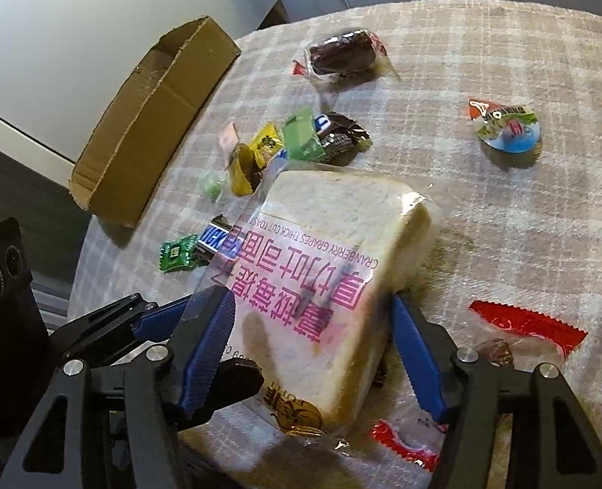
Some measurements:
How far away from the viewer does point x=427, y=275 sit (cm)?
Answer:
14.0
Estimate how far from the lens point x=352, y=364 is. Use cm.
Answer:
10.0
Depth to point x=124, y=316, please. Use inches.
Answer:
5.8
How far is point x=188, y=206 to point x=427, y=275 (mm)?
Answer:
203
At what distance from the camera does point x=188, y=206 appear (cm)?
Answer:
25.3
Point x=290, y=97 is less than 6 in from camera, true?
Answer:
No.
